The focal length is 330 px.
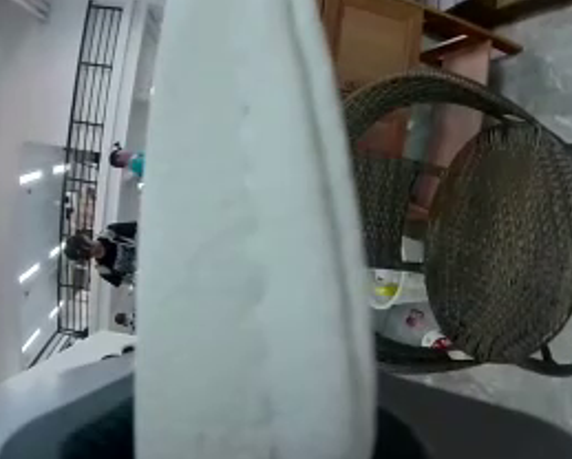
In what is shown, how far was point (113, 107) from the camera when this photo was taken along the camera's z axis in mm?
6408

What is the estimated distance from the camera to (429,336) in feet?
3.724

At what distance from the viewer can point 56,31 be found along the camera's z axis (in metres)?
5.605

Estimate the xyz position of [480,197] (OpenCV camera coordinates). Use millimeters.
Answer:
(372, -54, 610)

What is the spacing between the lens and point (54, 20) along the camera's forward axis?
5.500m

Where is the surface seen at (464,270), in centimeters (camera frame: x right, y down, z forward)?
(34.8, 8.3, 63.4)

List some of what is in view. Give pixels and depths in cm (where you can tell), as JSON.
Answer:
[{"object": "cushion", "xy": [248, 212]}, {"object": "chair", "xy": [486, 226], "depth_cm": 58.8}]

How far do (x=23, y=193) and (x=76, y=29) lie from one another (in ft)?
13.105

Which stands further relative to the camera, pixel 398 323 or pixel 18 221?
pixel 18 221

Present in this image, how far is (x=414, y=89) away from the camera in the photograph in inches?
22.67

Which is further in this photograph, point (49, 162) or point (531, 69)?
point (49, 162)

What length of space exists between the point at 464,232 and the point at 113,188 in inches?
299.42

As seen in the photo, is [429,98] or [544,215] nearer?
[544,215]

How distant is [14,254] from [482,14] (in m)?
8.782

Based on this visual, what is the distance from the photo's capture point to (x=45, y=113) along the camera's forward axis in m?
6.113

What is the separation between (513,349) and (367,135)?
0.581 meters

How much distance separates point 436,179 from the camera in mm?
748

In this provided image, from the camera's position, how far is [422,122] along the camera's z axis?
1.250 m
